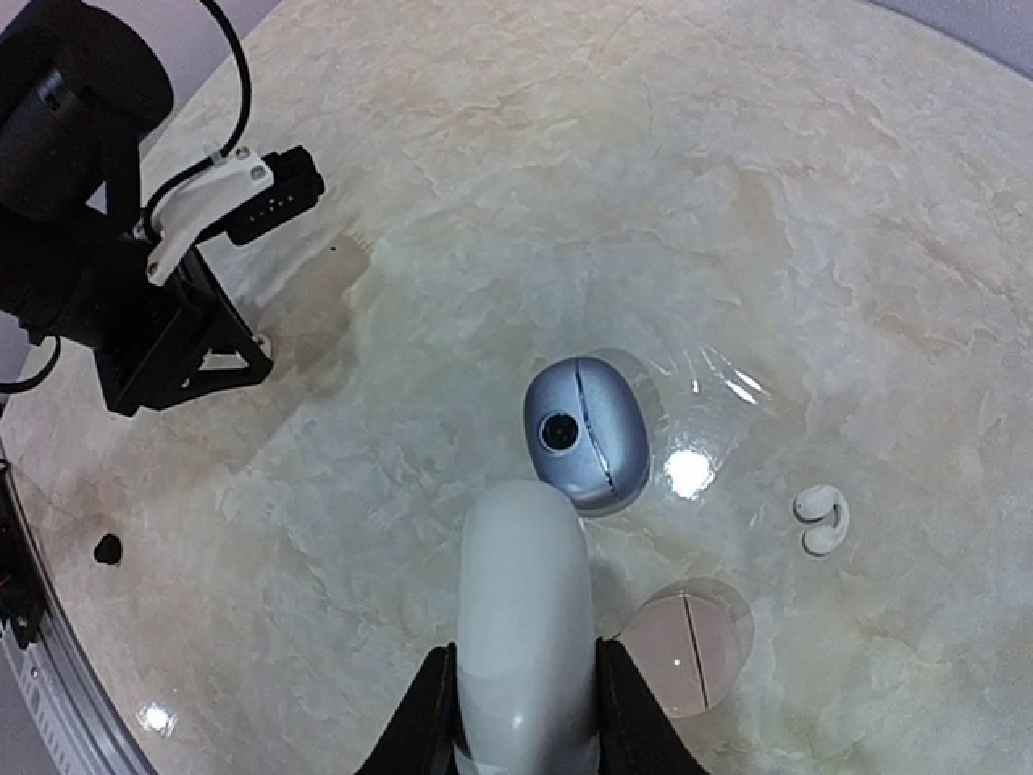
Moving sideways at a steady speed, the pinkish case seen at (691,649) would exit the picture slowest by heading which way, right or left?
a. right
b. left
b
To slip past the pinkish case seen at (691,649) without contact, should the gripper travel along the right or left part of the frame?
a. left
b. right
a
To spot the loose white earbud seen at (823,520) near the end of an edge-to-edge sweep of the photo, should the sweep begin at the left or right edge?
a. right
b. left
b
